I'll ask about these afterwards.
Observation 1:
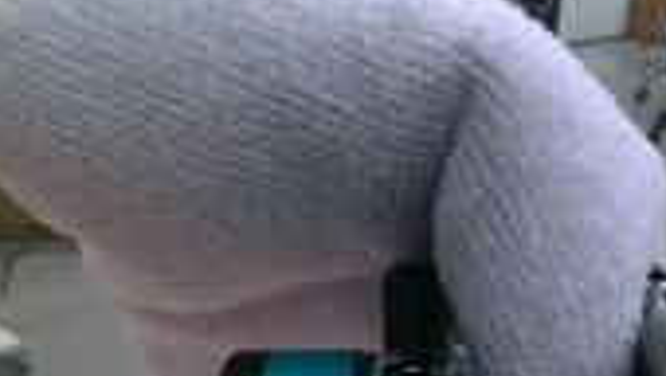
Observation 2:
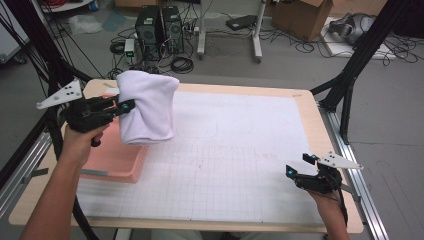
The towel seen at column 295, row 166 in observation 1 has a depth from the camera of 8.9 centimetres.
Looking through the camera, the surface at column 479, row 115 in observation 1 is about 8.4 centimetres away.
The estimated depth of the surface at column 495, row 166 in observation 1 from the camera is 8.3 centimetres.
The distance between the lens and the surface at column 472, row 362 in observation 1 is 8.0 centimetres.
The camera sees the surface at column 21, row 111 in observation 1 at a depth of 9.3 centimetres.
